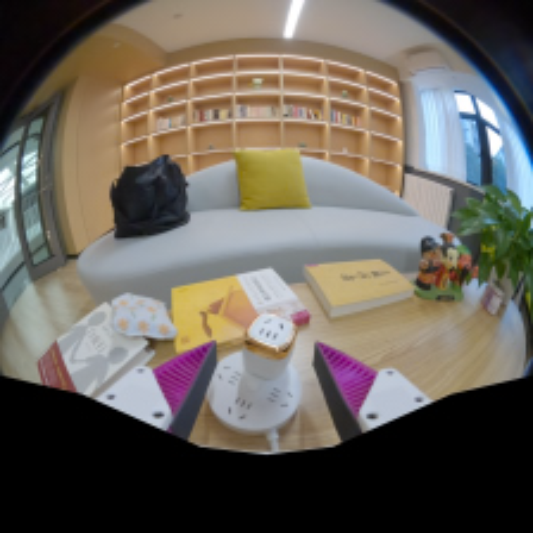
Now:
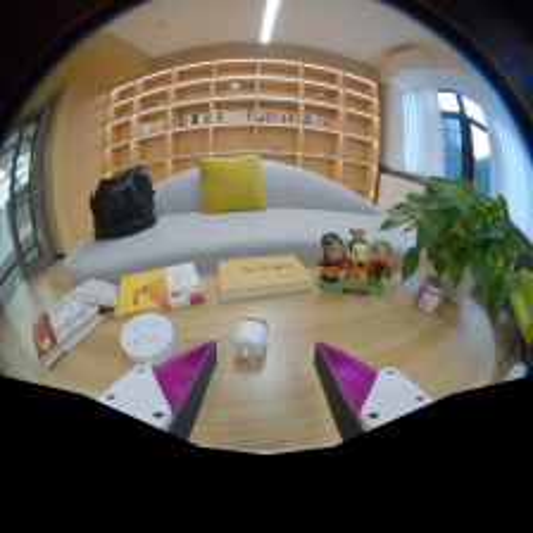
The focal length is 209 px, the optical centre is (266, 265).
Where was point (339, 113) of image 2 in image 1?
[363, 110]
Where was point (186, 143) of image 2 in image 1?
[208, 139]
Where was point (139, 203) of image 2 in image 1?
[170, 196]
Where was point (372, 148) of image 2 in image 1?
[396, 148]
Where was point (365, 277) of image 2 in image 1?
[449, 282]
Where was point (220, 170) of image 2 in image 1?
[259, 163]
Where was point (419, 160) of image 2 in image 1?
[442, 161]
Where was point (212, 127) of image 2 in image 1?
[236, 122]
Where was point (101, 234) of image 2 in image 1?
[123, 231]
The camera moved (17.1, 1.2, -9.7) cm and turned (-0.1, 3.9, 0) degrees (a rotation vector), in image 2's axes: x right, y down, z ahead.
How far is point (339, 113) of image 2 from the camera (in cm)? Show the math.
In image 1: (363, 110)
Lens distortion: too large to triangulate
Depth ≈ 213.6 cm
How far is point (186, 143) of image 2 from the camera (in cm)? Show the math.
In image 1: (208, 139)
Lens distortion: too large to triangulate
Depth ≈ 226.3 cm
